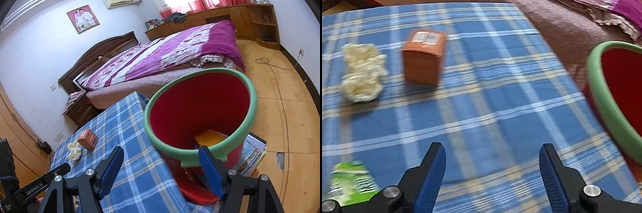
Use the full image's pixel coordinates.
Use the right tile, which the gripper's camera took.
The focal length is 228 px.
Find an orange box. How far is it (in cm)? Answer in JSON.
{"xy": [424, 62], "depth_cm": 23.4}
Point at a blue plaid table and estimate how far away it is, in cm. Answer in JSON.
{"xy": [461, 112], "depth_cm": 24.6}
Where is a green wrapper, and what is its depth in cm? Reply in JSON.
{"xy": [352, 184], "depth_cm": 14.8}
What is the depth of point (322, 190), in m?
0.151
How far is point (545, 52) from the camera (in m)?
0.351
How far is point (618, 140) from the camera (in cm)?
24.8
